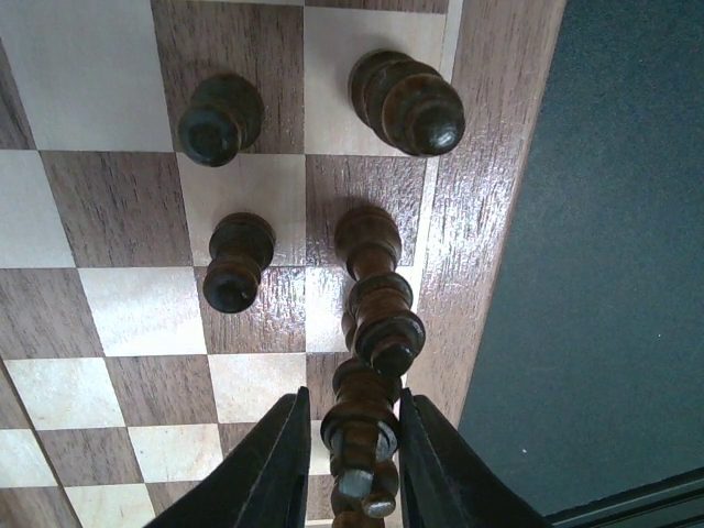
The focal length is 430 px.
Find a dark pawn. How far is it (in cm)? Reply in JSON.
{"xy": [402, 98], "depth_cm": 6.3}
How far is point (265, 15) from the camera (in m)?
0.09
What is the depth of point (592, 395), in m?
0.19
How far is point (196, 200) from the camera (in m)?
0.10
